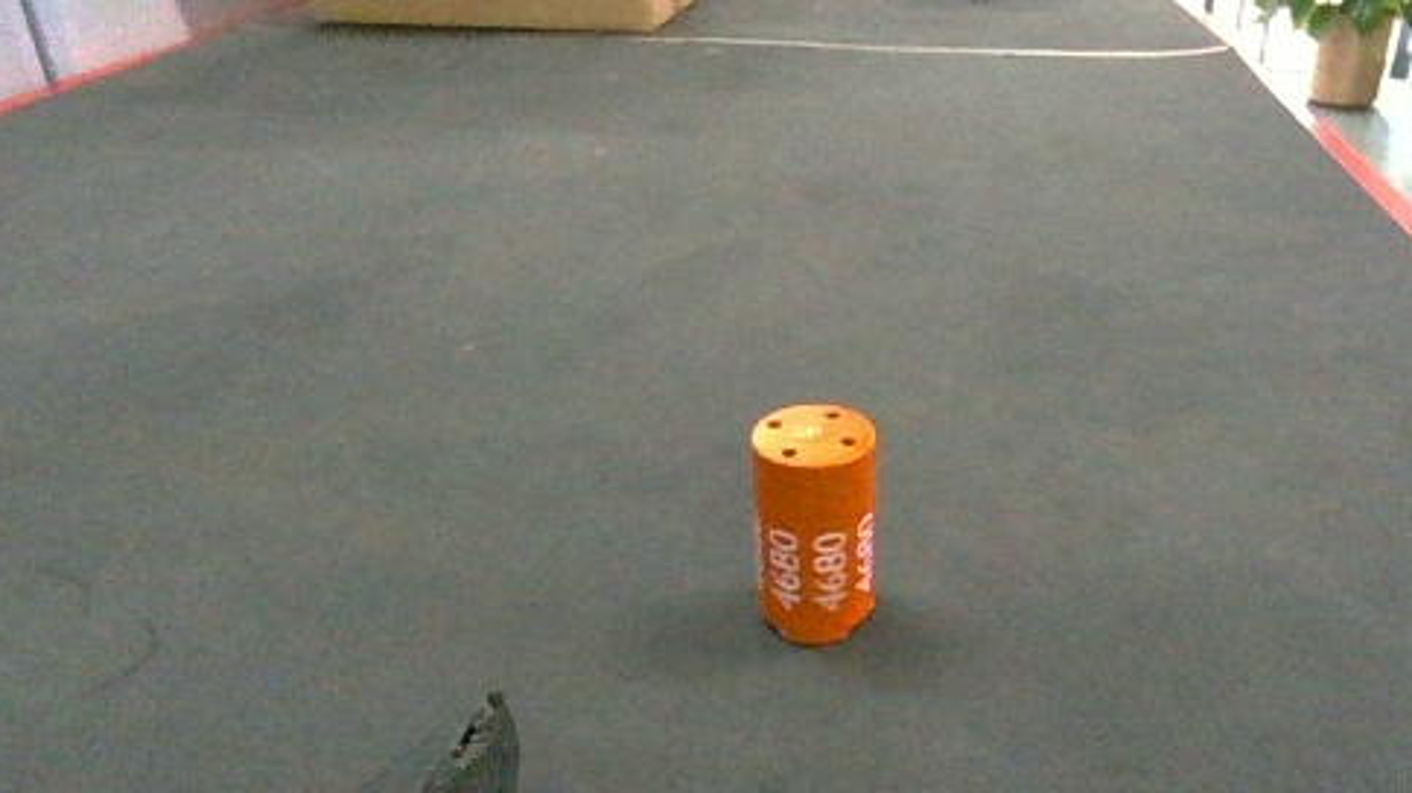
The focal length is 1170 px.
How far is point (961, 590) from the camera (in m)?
0.458
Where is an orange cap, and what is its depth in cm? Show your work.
Position in the image: (815, 520)
Opposite edges: (813, 403), (813, 645)
Size in pixels = 645 - 403 = 242 px
Actual size ≈ 8.9 cm
Depth = focal length × actual size / size in pixels = 1170 × 8.9 / 242 = 43.0 cm
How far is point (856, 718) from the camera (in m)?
0.396
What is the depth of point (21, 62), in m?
1.193
